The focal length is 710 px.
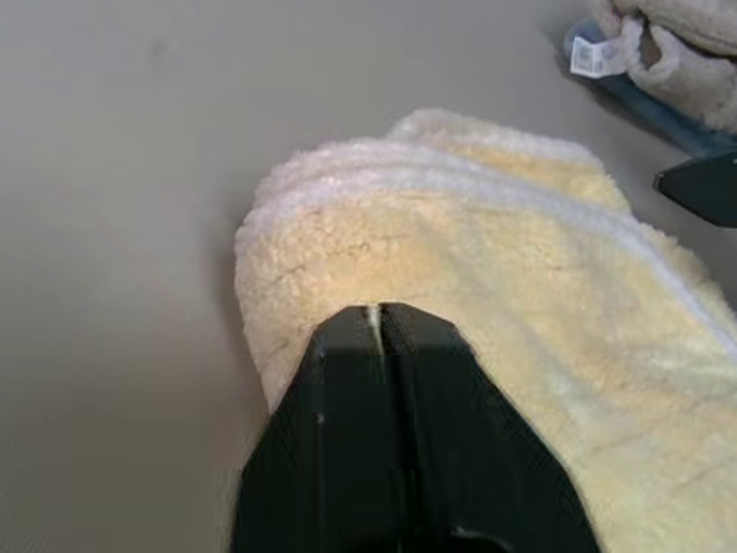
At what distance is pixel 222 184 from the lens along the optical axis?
7.46 inches

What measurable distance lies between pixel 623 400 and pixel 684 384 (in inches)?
0.94

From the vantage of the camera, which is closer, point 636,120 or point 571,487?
point 571,487

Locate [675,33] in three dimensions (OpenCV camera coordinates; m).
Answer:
(0.143, -0.114, 0.340)

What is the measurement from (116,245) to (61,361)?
35 millimetres

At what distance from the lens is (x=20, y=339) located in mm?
129

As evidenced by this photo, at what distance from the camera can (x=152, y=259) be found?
158 millimetres

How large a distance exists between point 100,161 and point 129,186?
1.1 centimetres

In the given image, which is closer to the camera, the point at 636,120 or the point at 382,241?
the point at 382,241

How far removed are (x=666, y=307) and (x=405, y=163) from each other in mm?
88

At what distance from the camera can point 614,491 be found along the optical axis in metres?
0.142

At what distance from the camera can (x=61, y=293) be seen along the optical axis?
14.1cm

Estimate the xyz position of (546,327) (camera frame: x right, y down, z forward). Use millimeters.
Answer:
(39, 11, 160)

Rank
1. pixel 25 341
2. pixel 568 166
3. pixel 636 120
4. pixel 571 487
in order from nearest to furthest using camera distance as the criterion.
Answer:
1. pixel 571 487
2. pixel 25 341
3. pixel 568 166
4. pixel 636 120

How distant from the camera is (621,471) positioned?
145mm

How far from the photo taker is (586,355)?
16.5 cm

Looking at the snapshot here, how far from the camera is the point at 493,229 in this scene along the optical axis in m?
0.156

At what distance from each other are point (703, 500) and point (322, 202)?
0.099 meters

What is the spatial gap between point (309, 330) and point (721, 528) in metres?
0.096

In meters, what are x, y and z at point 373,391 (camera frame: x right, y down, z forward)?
(0.000, 0.012, 0.074)

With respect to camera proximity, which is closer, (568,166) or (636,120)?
(568,166)

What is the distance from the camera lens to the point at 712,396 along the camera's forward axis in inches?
6.85

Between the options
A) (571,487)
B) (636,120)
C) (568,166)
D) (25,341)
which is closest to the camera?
(571,487)
